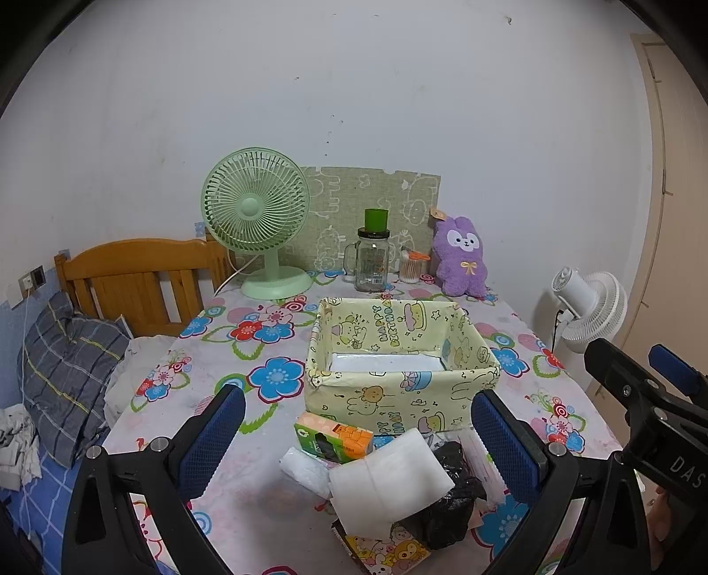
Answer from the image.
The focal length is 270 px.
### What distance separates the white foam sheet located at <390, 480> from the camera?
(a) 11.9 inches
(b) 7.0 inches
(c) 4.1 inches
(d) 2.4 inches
(b)

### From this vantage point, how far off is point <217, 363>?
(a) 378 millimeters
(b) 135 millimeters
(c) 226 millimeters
(a)

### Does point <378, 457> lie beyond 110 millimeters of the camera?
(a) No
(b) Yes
(b)

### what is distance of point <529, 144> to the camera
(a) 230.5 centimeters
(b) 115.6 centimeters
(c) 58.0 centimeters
(c)

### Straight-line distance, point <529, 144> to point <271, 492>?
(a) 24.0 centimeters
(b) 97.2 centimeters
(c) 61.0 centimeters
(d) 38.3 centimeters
(b)

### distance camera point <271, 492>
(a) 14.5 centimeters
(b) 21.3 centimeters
(b)

